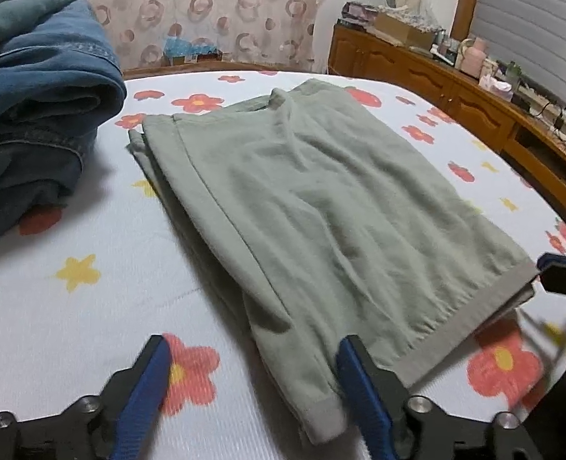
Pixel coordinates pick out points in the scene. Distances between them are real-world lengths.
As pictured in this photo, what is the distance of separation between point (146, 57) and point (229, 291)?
197.7cm

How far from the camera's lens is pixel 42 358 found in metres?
0.10

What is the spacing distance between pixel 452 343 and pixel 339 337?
0.05 metres

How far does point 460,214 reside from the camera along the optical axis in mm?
183

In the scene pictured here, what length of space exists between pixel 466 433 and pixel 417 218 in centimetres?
13.8

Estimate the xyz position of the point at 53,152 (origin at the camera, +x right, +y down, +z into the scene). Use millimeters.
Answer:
(-130, -49, 148)

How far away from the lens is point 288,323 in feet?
0.38

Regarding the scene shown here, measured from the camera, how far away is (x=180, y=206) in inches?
6.85

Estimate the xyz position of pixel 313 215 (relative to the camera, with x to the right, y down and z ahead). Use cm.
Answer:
(1.6, -0.8, 16.9)

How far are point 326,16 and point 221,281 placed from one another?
88.63 inches

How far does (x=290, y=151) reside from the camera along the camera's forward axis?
21.4 centimetres

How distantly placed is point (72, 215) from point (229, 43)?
1.97 m

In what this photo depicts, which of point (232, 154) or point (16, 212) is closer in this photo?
point (16, 212)

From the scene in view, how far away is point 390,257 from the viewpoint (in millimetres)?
156

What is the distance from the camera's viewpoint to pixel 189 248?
15.5 centimetres

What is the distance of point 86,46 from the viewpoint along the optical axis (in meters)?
0.14

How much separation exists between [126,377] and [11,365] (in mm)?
67

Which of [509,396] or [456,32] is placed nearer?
[509,396]

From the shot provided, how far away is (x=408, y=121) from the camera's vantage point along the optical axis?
0.36m

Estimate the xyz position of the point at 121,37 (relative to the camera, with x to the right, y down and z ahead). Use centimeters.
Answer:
(-89.2, -115.7, 146.3)

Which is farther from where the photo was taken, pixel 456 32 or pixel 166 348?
pixel 456 32

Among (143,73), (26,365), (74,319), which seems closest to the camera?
(26,365)

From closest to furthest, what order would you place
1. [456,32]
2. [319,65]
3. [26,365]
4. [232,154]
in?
1. [26,365]
2. [232,154]
3. [456,32]
4. [319,65]
